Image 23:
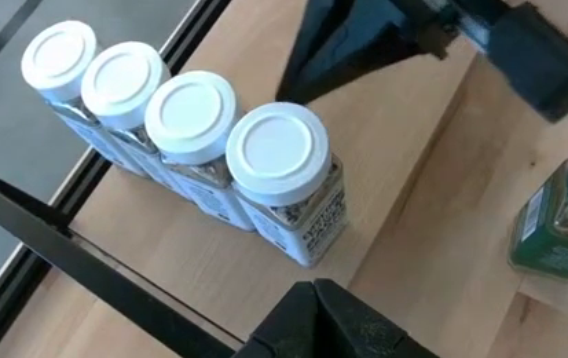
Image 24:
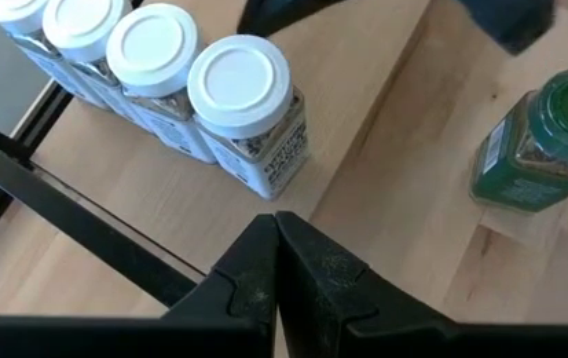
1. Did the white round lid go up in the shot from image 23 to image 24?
yes
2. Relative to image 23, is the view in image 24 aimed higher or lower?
lower
